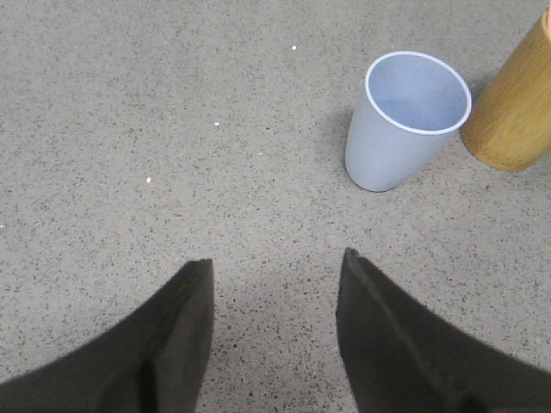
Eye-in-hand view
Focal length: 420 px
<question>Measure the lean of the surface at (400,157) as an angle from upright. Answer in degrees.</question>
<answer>7</answer>
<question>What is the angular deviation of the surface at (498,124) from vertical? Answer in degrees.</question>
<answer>1</answer>
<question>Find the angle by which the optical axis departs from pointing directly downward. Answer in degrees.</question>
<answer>28</answer>
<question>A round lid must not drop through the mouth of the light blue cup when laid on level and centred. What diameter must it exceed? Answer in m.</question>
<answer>0.074</answer>
